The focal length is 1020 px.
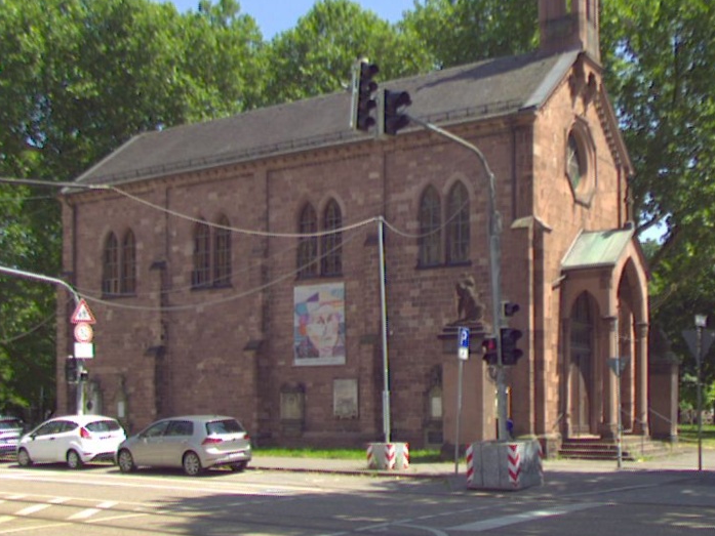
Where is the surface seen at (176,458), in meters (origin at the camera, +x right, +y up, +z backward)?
(-4.59, -4.71, -25.69)

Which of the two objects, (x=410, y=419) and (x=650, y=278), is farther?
(x=650, y=278)

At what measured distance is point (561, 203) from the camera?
31.4 metres

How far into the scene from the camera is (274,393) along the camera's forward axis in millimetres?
33450

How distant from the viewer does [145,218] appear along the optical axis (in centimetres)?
3758

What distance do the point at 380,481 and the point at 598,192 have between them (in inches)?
591

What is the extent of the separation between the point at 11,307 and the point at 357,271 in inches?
1333

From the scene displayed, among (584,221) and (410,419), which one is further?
(584,221)

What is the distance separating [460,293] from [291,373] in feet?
27.0

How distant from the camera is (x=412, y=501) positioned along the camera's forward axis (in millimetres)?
18361

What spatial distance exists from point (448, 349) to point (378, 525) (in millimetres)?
13992

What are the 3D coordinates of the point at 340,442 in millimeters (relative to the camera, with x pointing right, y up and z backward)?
(-535, -5320, -31806)

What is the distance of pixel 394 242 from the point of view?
104 feet

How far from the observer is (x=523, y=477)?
19.8 metres

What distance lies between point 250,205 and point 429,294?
7650mm

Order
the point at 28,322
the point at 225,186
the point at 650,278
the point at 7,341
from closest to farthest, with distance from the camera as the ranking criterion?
the point at 650,278, the point at 225,186, the point at 7,341, the point at 28,322

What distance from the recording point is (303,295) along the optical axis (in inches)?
1311

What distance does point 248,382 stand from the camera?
109 ft

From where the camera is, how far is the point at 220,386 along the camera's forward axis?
34.9 m

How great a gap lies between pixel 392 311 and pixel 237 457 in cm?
769

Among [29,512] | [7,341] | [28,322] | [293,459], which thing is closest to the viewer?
[29,512]

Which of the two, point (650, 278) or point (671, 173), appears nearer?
point (650, 278)

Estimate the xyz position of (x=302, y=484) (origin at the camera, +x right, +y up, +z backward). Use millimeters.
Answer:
(-1303, -4924, -23607)
